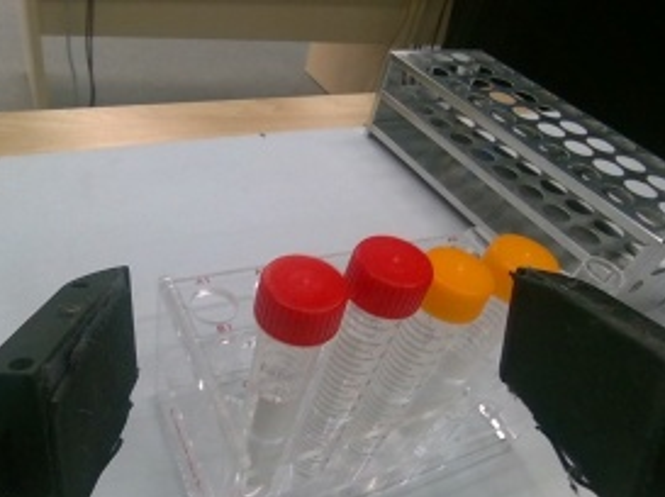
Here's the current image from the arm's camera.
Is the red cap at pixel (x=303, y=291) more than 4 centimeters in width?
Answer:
No.
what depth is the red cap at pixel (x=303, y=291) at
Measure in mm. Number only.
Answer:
119
